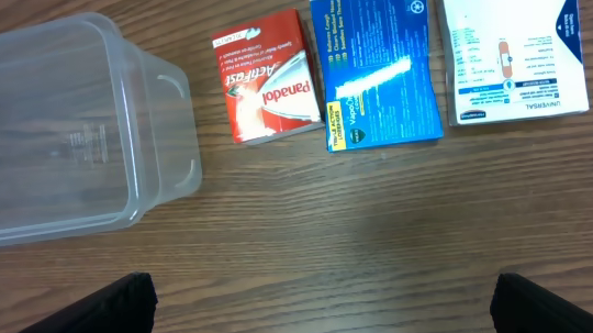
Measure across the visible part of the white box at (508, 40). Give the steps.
Physical size ~ 8.0 cm
Opposite edges: (445, 47), (578, 33)
Size in the image = sqrt((578 - 445)**2 + (47 - 33)**2) = 134 px
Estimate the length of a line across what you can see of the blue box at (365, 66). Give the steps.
Physical size ~ 7.4 cm
Opposite edges: (322, 72), (429, 59)
Size in the image = sqrt((429 - 322)**2 + (72 - 59)**2) = 108 px
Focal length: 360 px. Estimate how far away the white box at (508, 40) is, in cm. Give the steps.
Distance = focal length * physical size / size in the image = 360 * 8.0 / 134 = 21.5 cm
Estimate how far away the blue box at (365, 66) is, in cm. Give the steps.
Distance = focal length * physical size / size in the image = 360 * 7.4 / 108 = 24.7 cm
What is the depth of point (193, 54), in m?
0.309
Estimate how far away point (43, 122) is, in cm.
34.1
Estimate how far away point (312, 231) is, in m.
0.295
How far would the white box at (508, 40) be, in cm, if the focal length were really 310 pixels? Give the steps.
Distance = focal length * physical size / size in the image = 310 * 8.0 / 134 = 18.5 cm
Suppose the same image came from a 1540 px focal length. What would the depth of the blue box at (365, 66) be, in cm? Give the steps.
Distance = focal length * physical size / size in the image = 1540 * 7.4 / 108 = 105.5 cm
